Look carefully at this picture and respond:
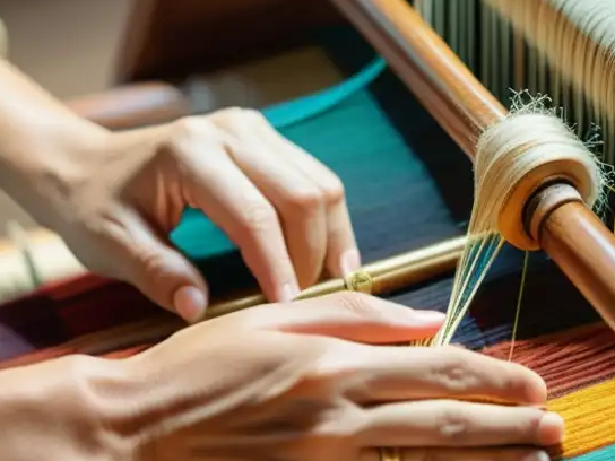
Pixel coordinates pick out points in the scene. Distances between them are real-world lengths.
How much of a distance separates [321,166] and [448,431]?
0.28 m

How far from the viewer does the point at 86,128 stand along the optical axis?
979 mm

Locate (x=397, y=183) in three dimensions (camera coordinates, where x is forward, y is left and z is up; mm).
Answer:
(1046, -72, 37)

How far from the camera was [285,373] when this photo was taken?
27.8 inches

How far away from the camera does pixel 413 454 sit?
0.71 metres

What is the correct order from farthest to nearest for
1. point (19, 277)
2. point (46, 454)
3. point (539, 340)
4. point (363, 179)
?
point (19, 277), point (363, 179), point (539, 340), point (46, 454)

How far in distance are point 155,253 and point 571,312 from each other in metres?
0.28

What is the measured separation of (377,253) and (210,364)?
0.28m

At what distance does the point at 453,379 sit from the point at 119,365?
0.18m

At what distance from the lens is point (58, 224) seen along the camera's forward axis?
3.15ft

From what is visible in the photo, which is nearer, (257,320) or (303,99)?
(257,320)

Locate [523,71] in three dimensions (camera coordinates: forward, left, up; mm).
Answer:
(1062, -176, 129)

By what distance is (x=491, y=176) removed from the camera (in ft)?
2.41

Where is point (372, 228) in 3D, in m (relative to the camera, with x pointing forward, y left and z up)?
(1.00, -0.05, 0.00)

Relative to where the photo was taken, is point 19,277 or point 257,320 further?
point 19,277

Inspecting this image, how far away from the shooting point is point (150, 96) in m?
1.28

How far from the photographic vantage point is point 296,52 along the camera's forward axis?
4.40ft

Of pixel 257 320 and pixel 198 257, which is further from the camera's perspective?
pixel 198 257

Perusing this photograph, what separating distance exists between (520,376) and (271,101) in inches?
24.3

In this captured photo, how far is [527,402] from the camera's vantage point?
734 mm

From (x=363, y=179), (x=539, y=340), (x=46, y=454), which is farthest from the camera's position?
(x=363, y=179)

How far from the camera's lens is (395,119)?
1.12 m

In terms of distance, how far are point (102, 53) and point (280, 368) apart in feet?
6.15
